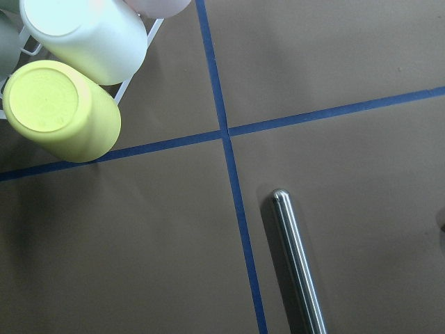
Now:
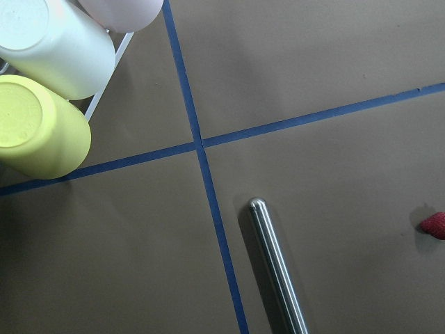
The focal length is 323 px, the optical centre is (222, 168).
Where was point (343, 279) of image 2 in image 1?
[362, 274]
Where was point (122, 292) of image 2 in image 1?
[144, 273]
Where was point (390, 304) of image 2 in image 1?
[409, 302]
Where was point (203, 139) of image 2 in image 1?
[229, 128]
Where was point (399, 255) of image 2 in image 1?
[422, 254]
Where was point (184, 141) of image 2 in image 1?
[210, 129]
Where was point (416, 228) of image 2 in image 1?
[442, 228]
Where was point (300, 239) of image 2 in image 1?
[322, 232]
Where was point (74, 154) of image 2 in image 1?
[103, 139]
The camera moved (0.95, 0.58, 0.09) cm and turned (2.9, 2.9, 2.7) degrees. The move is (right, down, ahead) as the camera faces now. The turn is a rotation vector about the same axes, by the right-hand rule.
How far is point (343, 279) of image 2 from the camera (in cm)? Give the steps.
In image 1: (362, 274)
Lens distortion: small
Corrected for the turn = (362, 274) rotated by (-2.9, -2.9, -2.7) degrees = (350, 284)
Disparity in x = 350 - 343 = 7 px, too small to triangulate
Estimated depth ~ 37.8 cm
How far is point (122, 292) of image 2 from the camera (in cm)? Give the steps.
In image 1: (144, 273)
Lens distortion: small
Corrected for the turn = (144, 273) rotated by (-2.9, -2.9, -2.7) degrees = (130, 297)
Disparity in x = 130 - 122 = 8 px, too small to triangulate
Estimated depth ~ 37.1 cm
